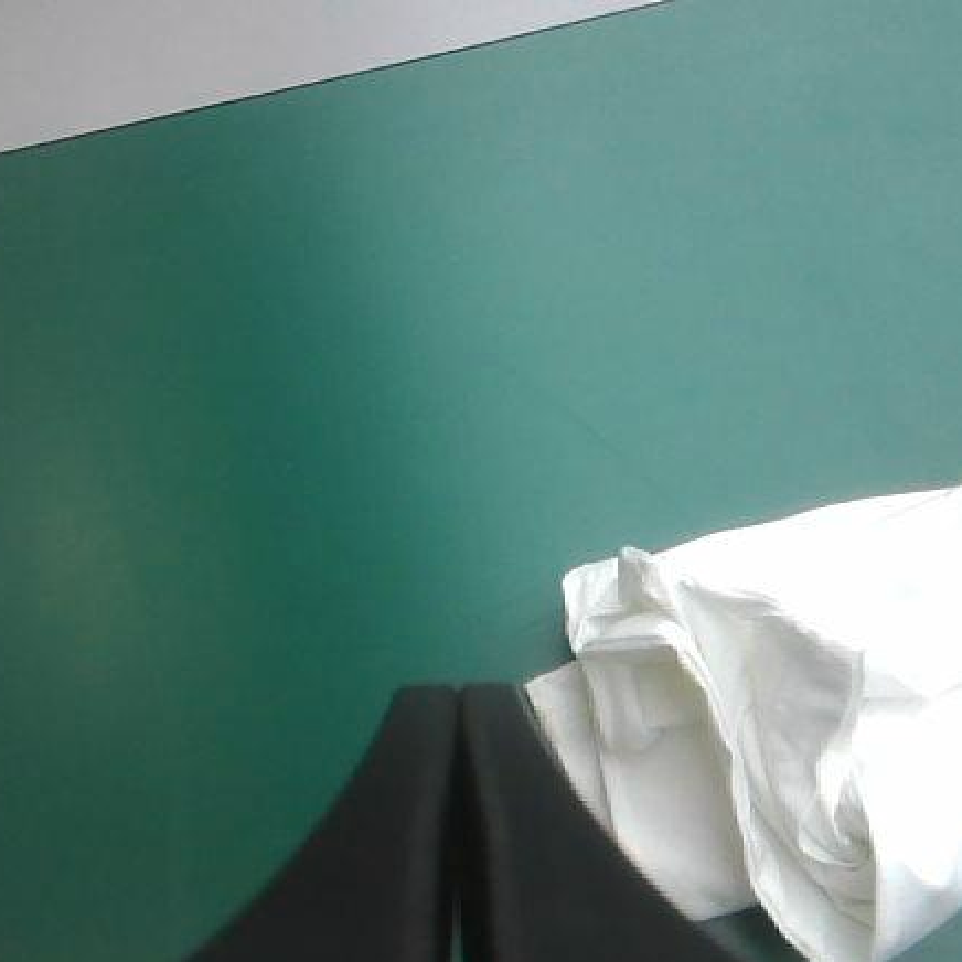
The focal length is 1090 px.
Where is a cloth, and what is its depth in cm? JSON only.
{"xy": [828, 715], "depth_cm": 39.2}
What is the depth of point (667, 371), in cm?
49.9
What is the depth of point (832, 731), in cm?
38.8
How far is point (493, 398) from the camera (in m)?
0.503
